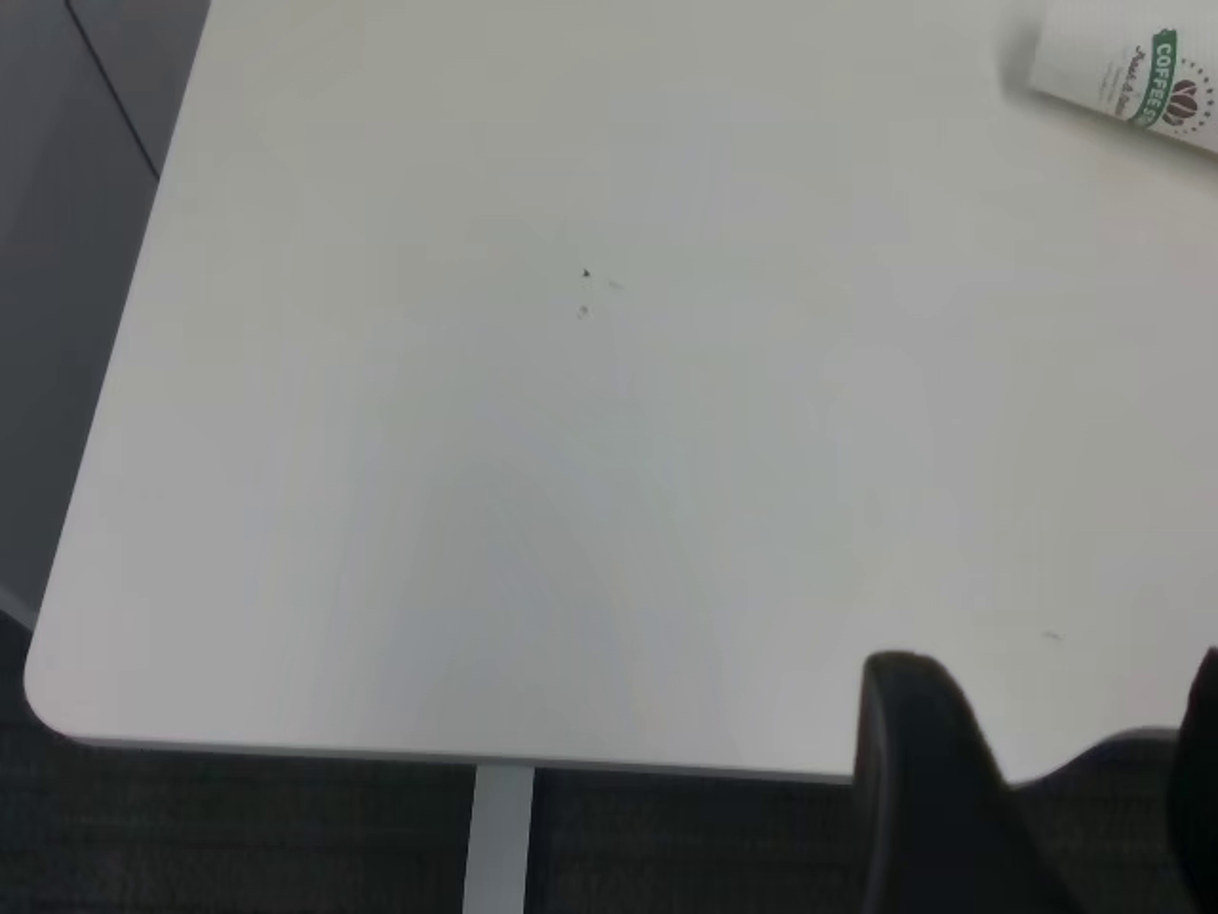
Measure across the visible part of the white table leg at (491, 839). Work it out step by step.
Actual size ≈ 6.1 cm
Edge pixels: (469, 838), (528, 842)
Apparent size = √((528 - 469)² + (842 - 838)²) = 59 px
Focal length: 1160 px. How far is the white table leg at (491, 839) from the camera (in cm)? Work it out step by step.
Distance from the camera = focal length × actual size / apparent size = 1160 × 6.1 / 59 = 119.9 cm
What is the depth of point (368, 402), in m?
0.54
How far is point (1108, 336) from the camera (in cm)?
55.8
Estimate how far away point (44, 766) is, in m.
1.26
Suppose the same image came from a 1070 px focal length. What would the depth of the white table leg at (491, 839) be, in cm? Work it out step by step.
Distance from the camera = focal length × actual size / apparent size = 1070 × 6.1 / 59 = 110.6 cm
